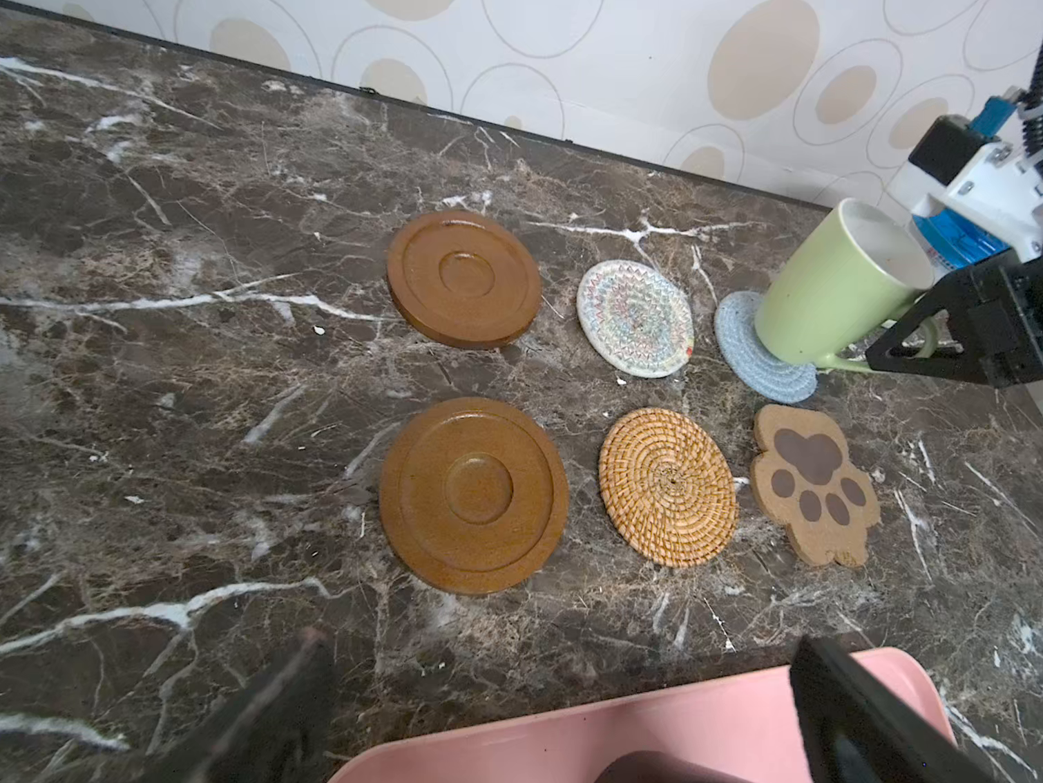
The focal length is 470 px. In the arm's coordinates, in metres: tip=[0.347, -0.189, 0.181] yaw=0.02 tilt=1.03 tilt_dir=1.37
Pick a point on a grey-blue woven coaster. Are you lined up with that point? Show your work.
Grey-blue woven coaster: at (758, 360)
Where the gripper would land if lowered straight down: (447, 684)
Gap right in the picture ≈ 0.237 m
Gap up in the picture ≈ 0.226 m
Picture right, in the arm's axes = (cos(yaw), sin(yaw)) = (cos(0.02), sin(0.02)) = (1.000, 0.020)
Picture up, in the arm's axes = (-sin(yaw), cos(yaw)) = (-0.020, 1.000)
Move = gap right × picture right + gap up × picture up = 0.237 × (1.000, 0.020) + 0.226 × (-0.020, 1.000) = (0.232, 0.231) m
New position = tip + move = (0.347, -0.189) + (0.232, 0.231) = (0.579, 0.042) m
Distance to move = √(0.232² + 0.231²) = 0.327 m
Lined up (within 0.02 m)? 0.327 ≥ 0.02, so no
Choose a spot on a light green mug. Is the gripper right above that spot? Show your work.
Light green mug: at (834, 296)
Where the gripper would land if lowered straight down: (447, 684)
Gap right in the picture ≈ 0.233 m
Gap up in the picture ≈ 0.222 m
Picture right, in the arm's axes = (cos(yaw), sin(yaw)) = (cos(0.02), sin(0.02)) = (1.000, 0.020)
Picture up, in the arm's axes = (-sin(yaw), cos(yaw)) = (-0.020, 1.000)
Move = gap right × picture right + gap up × picture up = 0.233 × (1.000, 0.020) + 0.222 × (-0.020, 1.000) = (0.229, 0.227) m
New position = tip + move = (0.347, -0.189) + (0.229, 0.227) = (0.576, 0.038) m
Distance to move = √(0.229² + 0.227²) = 0.322 m
Lined up (within 0.02 m)? 0.322 ≥ 0.02, so no
